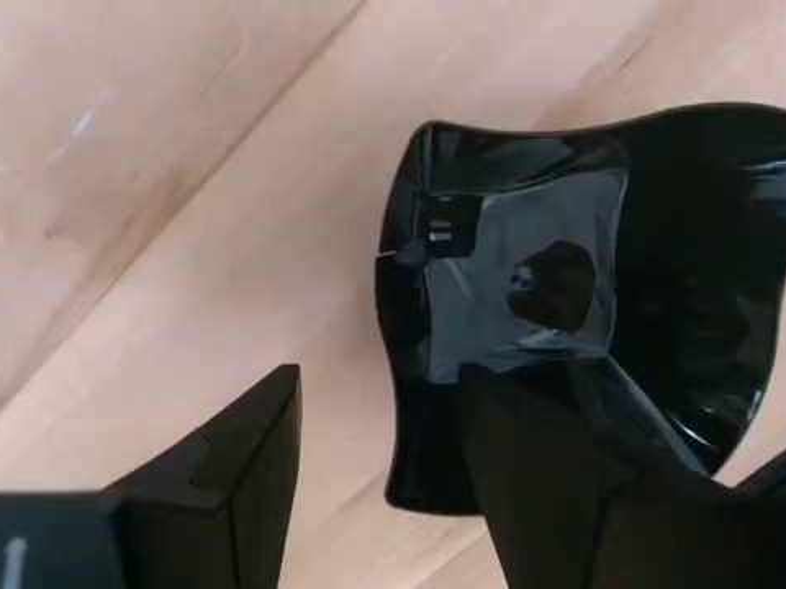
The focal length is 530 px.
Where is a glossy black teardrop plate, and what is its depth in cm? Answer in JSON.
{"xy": [587, 246], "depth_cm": 10.0}
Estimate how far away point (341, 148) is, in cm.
12.4
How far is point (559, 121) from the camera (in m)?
0.129
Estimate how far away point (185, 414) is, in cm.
14.8
